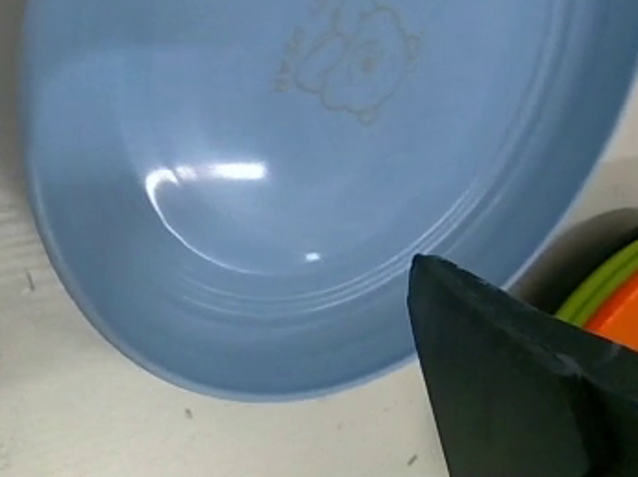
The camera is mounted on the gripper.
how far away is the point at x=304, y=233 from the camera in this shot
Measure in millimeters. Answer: 231 mm.
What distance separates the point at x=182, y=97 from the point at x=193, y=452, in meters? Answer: 0.129 m.
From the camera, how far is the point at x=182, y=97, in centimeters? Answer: 18.4 cm.
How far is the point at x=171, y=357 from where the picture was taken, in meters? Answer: 0.193 m.
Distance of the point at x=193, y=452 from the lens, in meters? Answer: 0.250 m.
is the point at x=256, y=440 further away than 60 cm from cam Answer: Nope.
